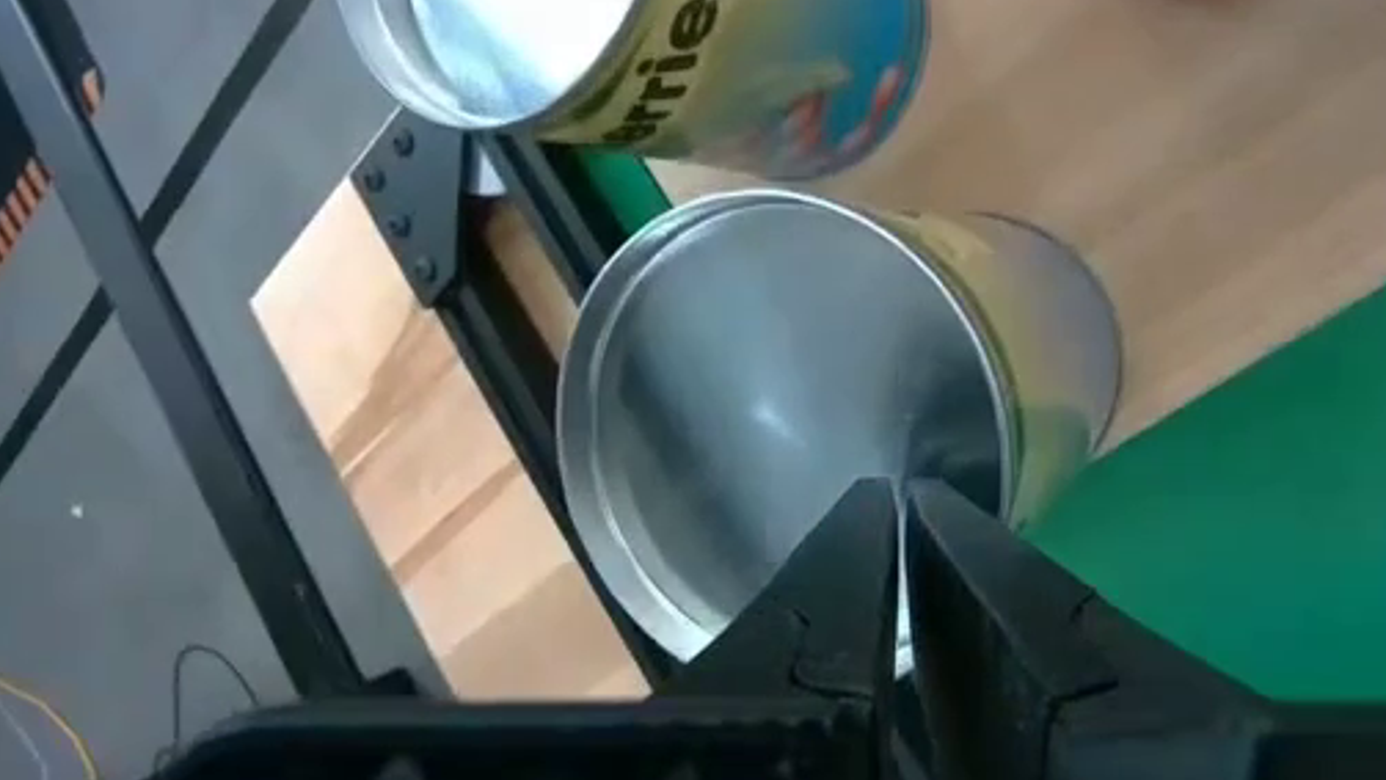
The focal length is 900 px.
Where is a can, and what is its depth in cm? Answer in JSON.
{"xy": [659, 6], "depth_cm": 11.9}
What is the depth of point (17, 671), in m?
2.126
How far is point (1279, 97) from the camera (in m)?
0.162
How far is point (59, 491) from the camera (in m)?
1.940
